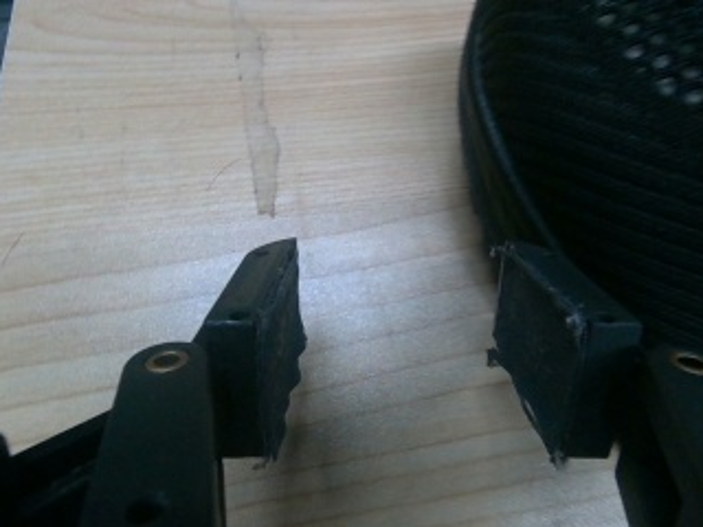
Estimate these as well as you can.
The real-world distance between point (451, 205) and point (319, 343) is approximately 2.1 inches.
Between point (319, 343) and point (20, 25), the object deeper in the scene is point (20, 25).
The camera is separated from point (609, 501) by 3.9 inches.
From where the picture was taken, point (451, 205) is about 5.1 inches away.
From the viewpoint of this photo, point (310, 416) is 4.2 inches away.
